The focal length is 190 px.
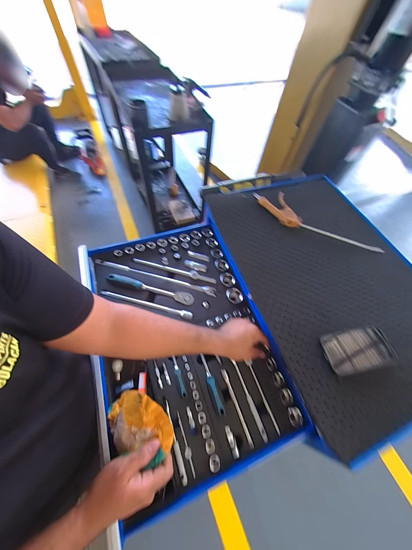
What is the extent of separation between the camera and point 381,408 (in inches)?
14.47

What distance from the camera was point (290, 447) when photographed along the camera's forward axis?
1.94m

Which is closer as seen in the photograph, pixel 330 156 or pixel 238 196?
pixel 238 196

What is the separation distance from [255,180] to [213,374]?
2.234ft

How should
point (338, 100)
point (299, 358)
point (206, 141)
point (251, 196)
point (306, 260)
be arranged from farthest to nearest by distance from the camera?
point (206, 141) > point (338, 100) > point (251, 196) > point (306, 260) > point (299, 358)

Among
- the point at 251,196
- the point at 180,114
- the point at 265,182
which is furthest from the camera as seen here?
the point at 180,114

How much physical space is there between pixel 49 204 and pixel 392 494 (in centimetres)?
353.1

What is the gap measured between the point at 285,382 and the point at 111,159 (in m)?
2.70

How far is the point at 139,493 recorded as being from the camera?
27.9 cm

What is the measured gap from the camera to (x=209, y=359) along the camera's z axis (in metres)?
0.46

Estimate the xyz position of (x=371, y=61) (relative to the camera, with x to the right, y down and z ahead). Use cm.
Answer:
(72.2, -93.0, 84.7)

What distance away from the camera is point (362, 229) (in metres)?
0.63

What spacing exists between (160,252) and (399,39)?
1319 millimetres

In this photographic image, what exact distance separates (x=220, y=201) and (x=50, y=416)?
593 millimetres

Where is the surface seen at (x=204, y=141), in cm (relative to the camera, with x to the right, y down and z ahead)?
(-1.3, -153.4, 223.1)

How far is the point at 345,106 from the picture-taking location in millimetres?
1000

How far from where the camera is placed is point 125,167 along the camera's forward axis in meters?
2.21

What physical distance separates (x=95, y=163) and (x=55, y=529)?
2644 mm

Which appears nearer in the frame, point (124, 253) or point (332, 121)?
point (124, 253)

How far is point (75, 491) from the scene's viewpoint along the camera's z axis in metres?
0.34

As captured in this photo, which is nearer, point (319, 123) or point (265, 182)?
point (265, 182)

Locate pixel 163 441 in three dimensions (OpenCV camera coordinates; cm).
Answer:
(-7.1, 28.0, 32.8)

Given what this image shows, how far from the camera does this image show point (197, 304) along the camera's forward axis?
531 mm
